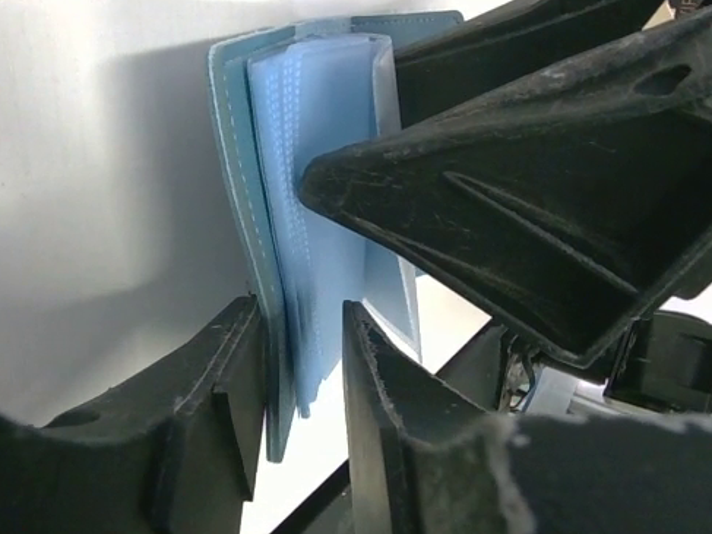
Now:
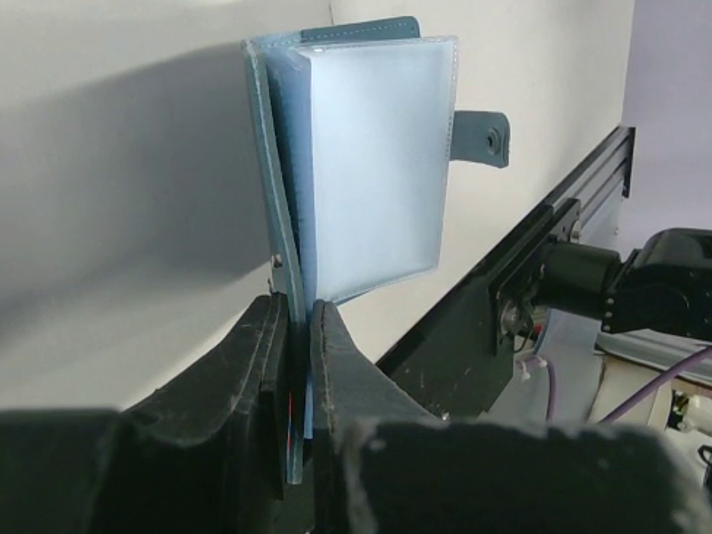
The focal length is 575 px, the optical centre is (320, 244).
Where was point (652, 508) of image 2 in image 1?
on the gripper
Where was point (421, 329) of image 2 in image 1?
[443, 375]
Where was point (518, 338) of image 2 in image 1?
[515, 397]
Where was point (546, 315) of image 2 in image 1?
[538, 375]
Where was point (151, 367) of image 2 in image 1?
hidden
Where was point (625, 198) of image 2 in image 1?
hidden
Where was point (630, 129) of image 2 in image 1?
hidden
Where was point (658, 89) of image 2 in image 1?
hidden
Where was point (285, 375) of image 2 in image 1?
on the gripper
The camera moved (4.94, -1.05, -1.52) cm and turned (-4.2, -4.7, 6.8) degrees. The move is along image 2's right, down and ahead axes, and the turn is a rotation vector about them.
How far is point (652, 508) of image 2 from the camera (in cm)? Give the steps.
In image 1: it moves with the camera, so can't triangulate
Estimated depth ≈ 3.1 cm
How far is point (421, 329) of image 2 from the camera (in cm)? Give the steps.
In image 1: (443, 375)
Lens distortion: small
With the camera's turn undone = (443, 375) rotated by (4.2, 4.7, -6.8) degrees = (504, 315)
Disparity in x = 504 - 421 = 83 px
Pixels from centre = 504 - 320 = 184 px
Depth = (focal length · move right - pixels from centre · move ahead) / disparity = (575 · 4.94 - 184 · (-1.52)) / 83 = (2840.5 - (-279.68)) / 83 = 3120.18 / 83 = 37.6 cm
